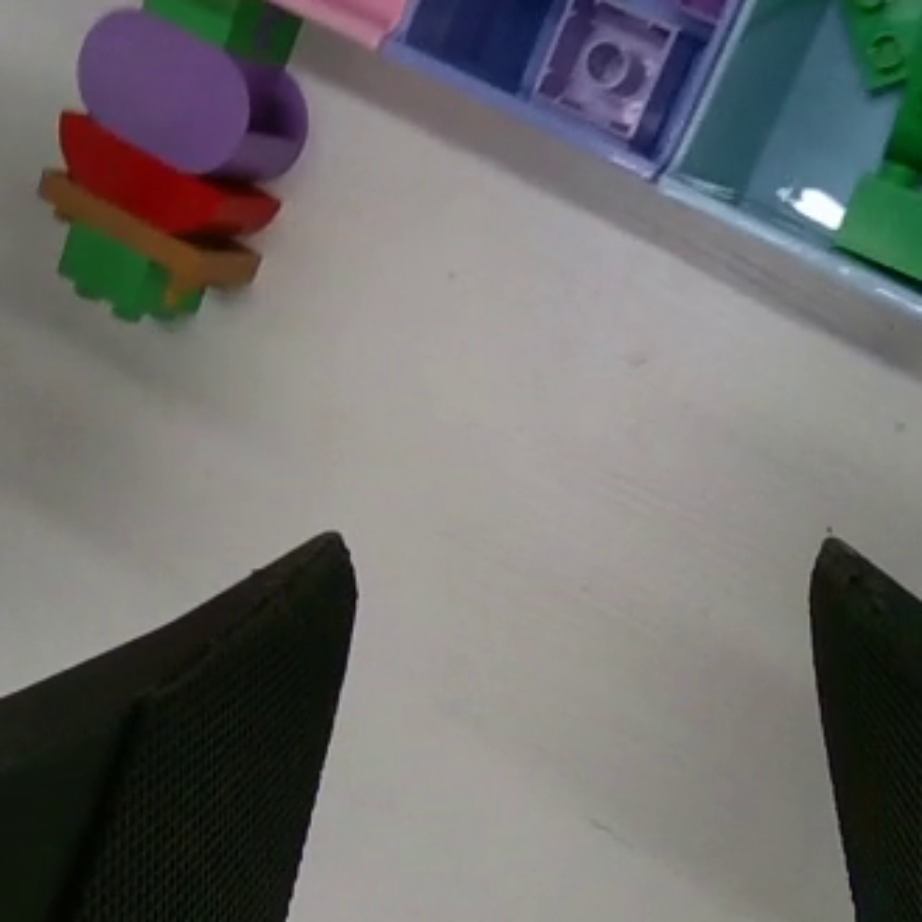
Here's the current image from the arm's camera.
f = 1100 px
the depth at the purple oval lego at pixel 211,113 (metres)? -> Approx. 0.322 m.
Please tell me how long the purple oval lego at pixel 211,113 is. In metres, please. -> Approx. 0.071 m.
Quick check: width of the purple oval lego at pixel 211,113 (metres)? -> Approx. 0.038 m.
